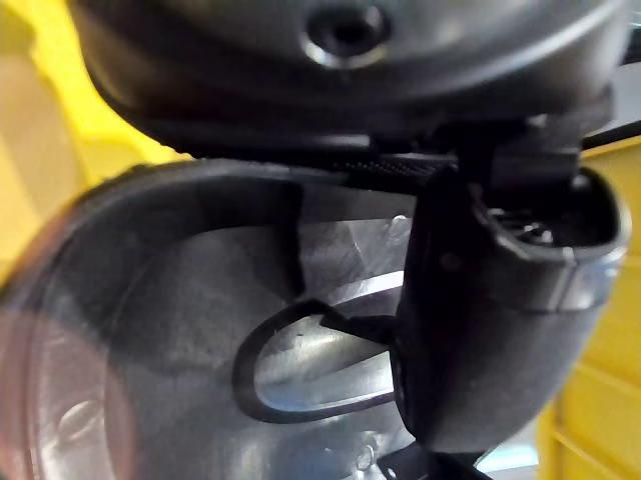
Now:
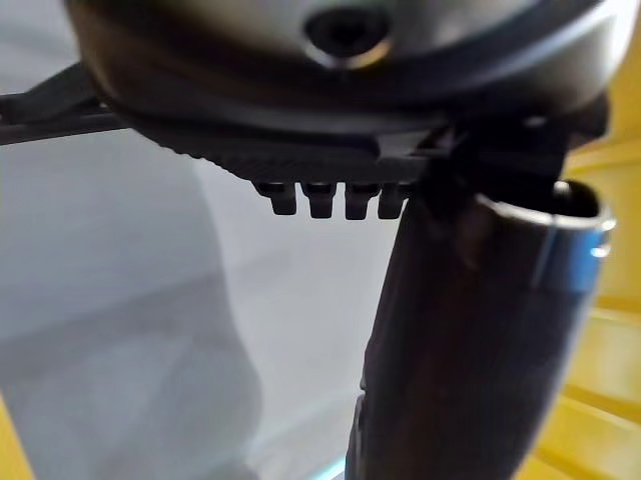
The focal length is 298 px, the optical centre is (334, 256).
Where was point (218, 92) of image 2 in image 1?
on the gripper
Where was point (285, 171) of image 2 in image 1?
on the gripper
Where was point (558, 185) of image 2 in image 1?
on the gripper
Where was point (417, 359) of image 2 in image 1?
on the gripper
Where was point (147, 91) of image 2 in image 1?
on the gripper
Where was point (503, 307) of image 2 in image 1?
on the gripper
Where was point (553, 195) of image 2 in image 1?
on the gripper
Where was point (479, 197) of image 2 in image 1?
on the gripper
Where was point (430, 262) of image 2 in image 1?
on the gripper
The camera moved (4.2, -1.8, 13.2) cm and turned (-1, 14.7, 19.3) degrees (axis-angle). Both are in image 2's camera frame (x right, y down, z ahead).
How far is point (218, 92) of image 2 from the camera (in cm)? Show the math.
In image 1: it moves with the camera, so can't triangulate
Depth by eye ≈ 3.9 cm
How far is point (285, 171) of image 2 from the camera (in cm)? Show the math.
In image 1: it moves with the camera, so can't triangulate
Depth by eye ≈ 5.9 cm
